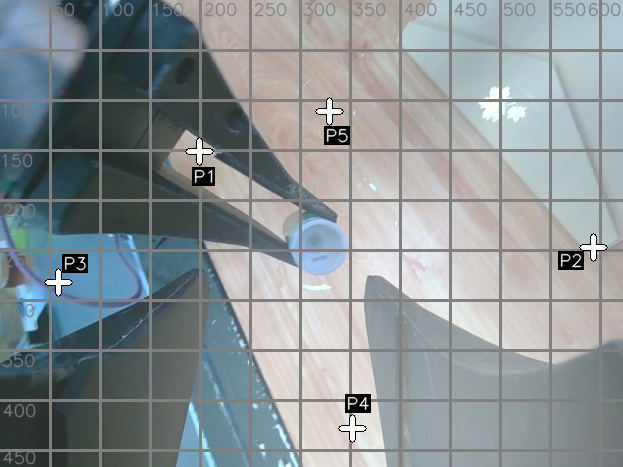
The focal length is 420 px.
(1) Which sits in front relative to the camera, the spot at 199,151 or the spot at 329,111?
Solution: spot at 329,111
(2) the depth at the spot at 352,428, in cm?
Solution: 35.9
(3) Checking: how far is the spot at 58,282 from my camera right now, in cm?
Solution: 77.0
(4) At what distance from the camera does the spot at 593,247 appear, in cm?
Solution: 25.4
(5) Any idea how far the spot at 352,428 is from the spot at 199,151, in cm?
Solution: 35.6
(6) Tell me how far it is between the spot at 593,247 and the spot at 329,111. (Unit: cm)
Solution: 23.8
